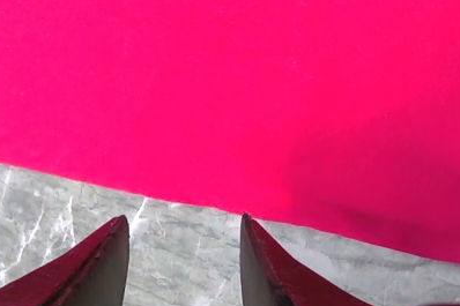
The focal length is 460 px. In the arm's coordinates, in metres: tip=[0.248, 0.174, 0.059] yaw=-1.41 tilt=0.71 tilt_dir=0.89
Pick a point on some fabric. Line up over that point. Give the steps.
Fabric: at (334, 65)
Going straight down, the gripper lands at: (243, 181)
Gap right in the picture ≈ 0.032 m
Gap up in the picture ≈ 0.048 m
Picture right, in the arm's axes = (cos(yaw), sin(yaw)) = (cos(-1.41), sin(-1.41)) = (0.160, -0.987)
Picture up, in the arm's axes = (-sin(yaw), cos(yaw)) = (0.987, 0.160)
Move = gap right × picture right + gap up × picture up = 0.032 × (0.160, -0.987) + 0.048 × (0.987, 0.160) = (0.052, -0.024) m
Target = tip + move = (0.248, 0.174) + (0.052, -0.024) = (0.300, 0.150) m
Distance to move = √(0.052² + (-0.024)²) = 0.057 m
Lined up before moving (within 0.02 m)? 0.057 ≥ 0.02, so no
